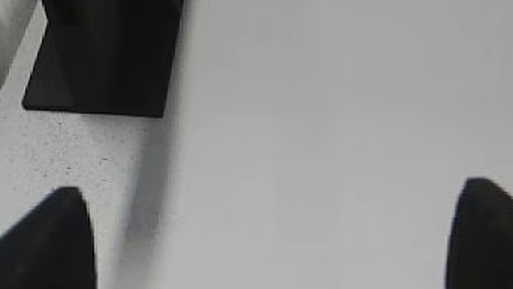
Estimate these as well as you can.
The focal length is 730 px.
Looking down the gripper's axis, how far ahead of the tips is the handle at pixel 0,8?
That'd be 5.9 inches.
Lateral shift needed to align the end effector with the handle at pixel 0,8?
About 3.7 inches to the left.
